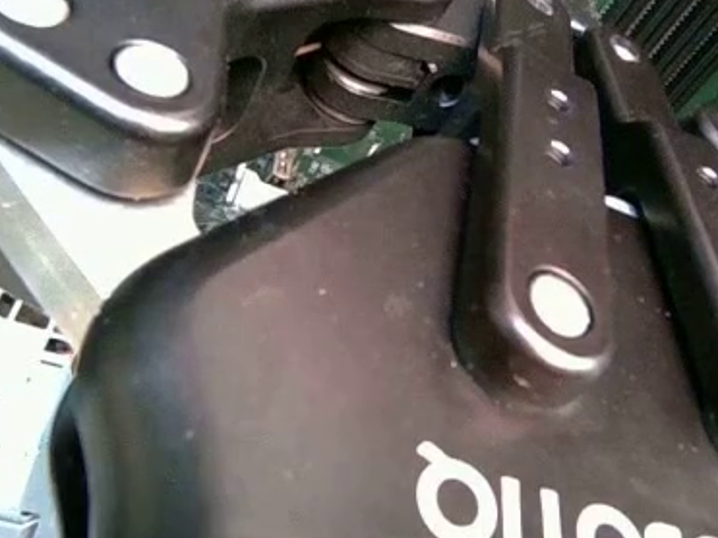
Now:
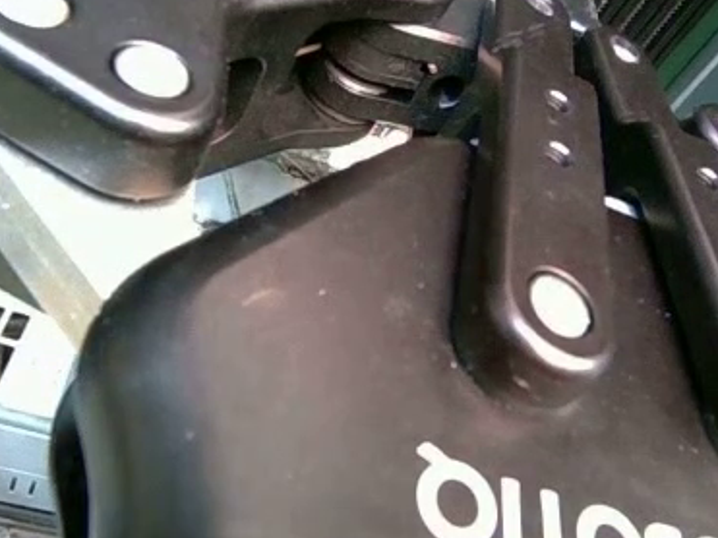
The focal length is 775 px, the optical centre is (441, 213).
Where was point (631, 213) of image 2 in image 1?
on the gripper
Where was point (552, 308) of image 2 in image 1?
on the gripper
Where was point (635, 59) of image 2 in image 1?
on the gripper
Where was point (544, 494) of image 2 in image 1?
on the gripper
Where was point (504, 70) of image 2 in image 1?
on the gripper
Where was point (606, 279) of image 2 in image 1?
on the gripper
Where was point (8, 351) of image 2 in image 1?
out of view
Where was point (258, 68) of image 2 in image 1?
on the gripper
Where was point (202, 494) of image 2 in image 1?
on the gripper
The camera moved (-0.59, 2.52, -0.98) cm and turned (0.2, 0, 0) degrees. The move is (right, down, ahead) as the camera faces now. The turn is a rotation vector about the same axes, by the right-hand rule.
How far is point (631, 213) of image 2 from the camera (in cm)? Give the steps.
Same point in image 1: it moves with the camera, so can't triangulate
Depth: about 9.1 cm
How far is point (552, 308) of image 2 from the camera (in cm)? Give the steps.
Same point in image 1: it moves with the camera, so can't triangulate
Depth: about 6.2 cm
